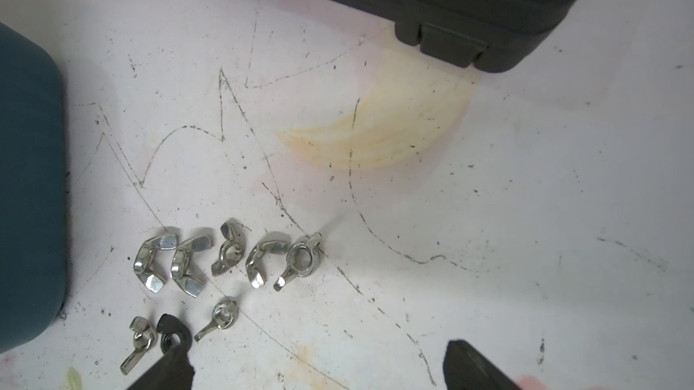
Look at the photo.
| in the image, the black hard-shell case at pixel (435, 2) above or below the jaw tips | above |
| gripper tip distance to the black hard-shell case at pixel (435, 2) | 14.9 centimeters |
